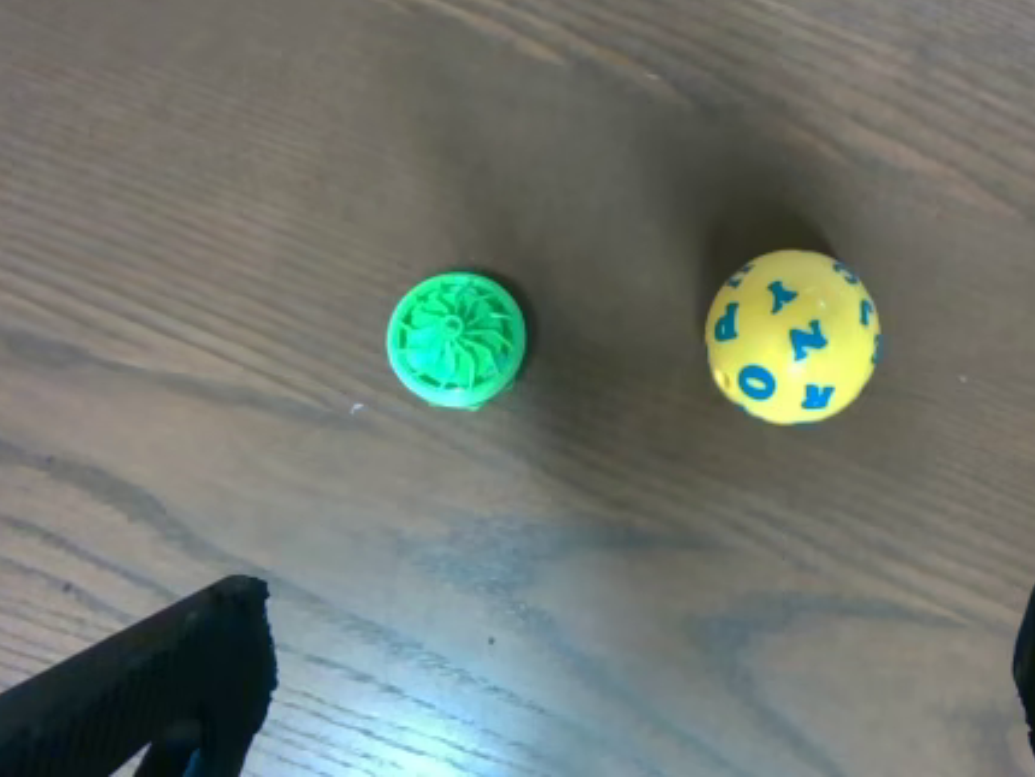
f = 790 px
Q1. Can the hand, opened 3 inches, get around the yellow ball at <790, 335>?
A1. Yes.

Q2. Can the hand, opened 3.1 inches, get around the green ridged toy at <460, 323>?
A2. Yes.

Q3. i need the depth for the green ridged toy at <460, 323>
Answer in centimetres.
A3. 29.4 centimetres.

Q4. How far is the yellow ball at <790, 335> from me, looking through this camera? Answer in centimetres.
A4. 26.7 centimetres.

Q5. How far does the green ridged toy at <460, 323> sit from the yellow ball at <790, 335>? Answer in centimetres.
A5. 12.1 centimetres.

